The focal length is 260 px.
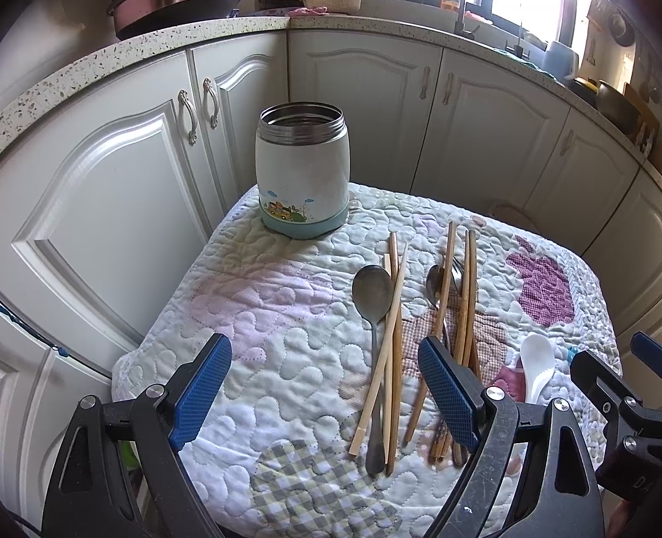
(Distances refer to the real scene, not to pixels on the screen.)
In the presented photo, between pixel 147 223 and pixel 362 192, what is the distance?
1.119ft

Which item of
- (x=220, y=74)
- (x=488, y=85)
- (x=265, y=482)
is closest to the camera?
(x=265, y=482)

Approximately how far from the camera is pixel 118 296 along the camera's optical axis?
310mm

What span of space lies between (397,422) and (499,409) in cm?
13.3

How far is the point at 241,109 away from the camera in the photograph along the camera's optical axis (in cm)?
51.7

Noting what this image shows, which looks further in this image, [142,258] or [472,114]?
[472,114]

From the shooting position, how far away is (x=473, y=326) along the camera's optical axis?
0.756 feet

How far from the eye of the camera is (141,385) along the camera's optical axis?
6.86 inches

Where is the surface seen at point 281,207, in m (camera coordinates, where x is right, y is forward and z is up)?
(-0.050, 0.260, 0.063)

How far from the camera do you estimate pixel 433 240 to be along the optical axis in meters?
0.297

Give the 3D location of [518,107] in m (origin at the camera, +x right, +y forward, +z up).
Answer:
(0.577, 0.537, 0.494)

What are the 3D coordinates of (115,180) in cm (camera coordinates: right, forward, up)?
(-29.8, 25.9, 12.4)

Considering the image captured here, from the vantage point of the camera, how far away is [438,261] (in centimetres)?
27.7

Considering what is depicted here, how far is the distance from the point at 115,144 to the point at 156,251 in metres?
0.204

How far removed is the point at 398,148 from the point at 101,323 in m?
0.917

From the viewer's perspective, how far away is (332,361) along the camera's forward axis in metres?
0.207

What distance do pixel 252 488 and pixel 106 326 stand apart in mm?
336

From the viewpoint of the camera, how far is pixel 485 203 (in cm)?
85.1

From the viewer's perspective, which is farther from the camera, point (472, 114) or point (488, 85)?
point (472, 114)

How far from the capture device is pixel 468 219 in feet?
1.043

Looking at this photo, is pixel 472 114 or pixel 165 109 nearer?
pixel 165 109

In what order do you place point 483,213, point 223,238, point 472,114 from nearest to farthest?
point 223,238 < point 472,114 < point 483,213

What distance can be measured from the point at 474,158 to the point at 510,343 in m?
0.744
